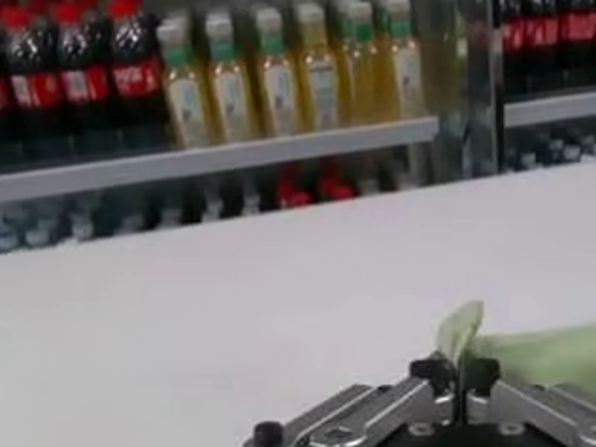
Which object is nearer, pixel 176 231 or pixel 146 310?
pixel 146 310

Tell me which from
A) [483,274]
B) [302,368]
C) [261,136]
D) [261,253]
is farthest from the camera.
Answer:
[261,136]

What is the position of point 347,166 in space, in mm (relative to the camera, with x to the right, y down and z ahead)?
(107, -117, 1287)

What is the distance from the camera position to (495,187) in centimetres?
51.9

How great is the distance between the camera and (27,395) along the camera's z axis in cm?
35.4

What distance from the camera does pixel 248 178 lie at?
1.282 m

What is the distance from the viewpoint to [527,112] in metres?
1.050

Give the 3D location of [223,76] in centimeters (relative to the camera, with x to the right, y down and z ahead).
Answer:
(-11.3, -23.3, 102.2)

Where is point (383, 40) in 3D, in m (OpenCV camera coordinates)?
(0.147, -0.311, 1.047)

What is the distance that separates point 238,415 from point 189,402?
30 mm

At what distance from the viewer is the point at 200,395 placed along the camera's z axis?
0.330 m

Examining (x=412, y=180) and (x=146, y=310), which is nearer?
(x=146, y=310)

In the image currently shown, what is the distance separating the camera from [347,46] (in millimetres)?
1036

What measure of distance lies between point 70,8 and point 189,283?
2.380ft

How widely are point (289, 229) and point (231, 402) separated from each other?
0.199 meters

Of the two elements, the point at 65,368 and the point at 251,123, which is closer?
the point at 65,368

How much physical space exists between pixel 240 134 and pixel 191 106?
0.087 m

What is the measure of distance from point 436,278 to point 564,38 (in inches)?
33.48

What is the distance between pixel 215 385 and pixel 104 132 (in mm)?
790

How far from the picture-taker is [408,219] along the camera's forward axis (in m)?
0.487

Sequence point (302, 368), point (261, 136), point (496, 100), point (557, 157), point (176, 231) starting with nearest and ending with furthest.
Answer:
1. point (302, 368)
2. point (176, 231)
3. point (496, 100)
4. point (261, 136)
5. point (557, 157)

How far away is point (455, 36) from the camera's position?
3.086ft

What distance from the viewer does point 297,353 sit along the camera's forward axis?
1.143 feet
